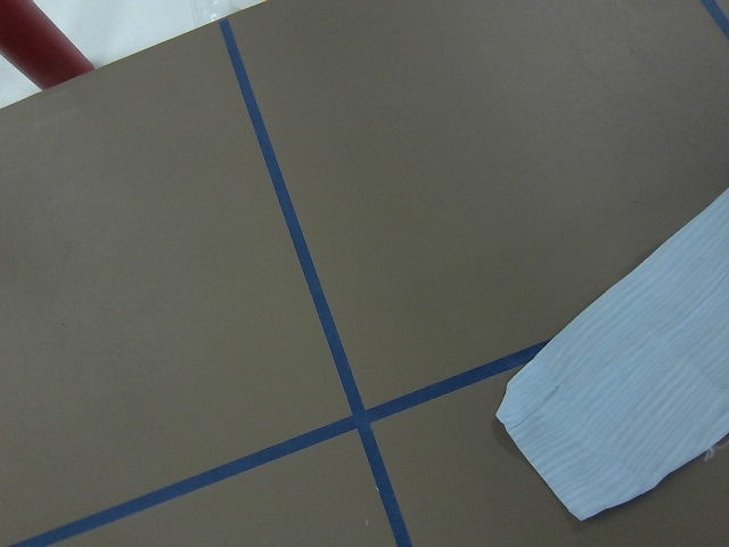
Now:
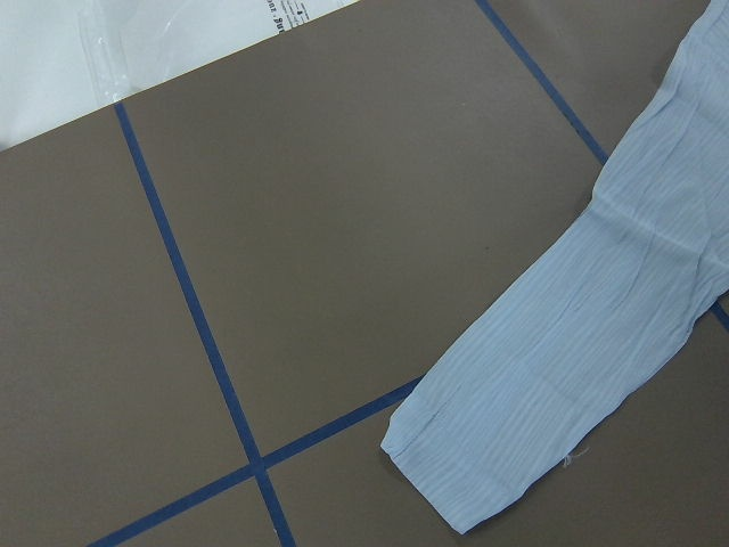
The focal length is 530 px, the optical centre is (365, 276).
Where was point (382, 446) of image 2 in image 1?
[497, 414]
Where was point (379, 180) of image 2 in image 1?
[510, 119]
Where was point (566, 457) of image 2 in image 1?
[709, 449]
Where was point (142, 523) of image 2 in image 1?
[238, 465]
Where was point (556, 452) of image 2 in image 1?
[699, 443]
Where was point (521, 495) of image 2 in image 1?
[654, 485]
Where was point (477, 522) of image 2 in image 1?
[600, 509]
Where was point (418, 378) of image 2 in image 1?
[542, 344]
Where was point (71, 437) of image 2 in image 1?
[167, 369]
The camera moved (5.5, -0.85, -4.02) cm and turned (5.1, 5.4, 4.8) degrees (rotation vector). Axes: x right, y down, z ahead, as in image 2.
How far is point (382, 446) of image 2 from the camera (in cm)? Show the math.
Match in image 1: (497, 414)
Lens distortion: small
Without the rotation = (497, 414) rotated by (-5.1, -5.4, -4.8) degrees = (461, 453)
Shift in x = 461 - 382 = 79 px
Pixels from centre = 461 - 365 = 96 px
Depth = (focal length · move right - pixels from centre · move ahead) / shift = (530 · 5.5 - 96 · (-4.02)) / 79 = (2915 - (-385.92)) / 79 = 3300.92 / 79 = 41.8 cm
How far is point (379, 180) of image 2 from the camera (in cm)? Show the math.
Match in image 1: (510, 119)
Lens distortion: small
Without the rotation = (510, 119) rotated by (-5.1, -5.4, -4.8) degrees = (444, 163)
Shift in x = 444 - 379 = 65 px
Pixels from centre = 444 - 365 = 79 px
Depth = (focal length · move right - pixels from centre · move ahead) / shift = (530 · 5.5 - 79 · (-4.02)) / 65 = (2915 - (-317.58)) / 65 = 3232.58 / 65 = 49.7 cm
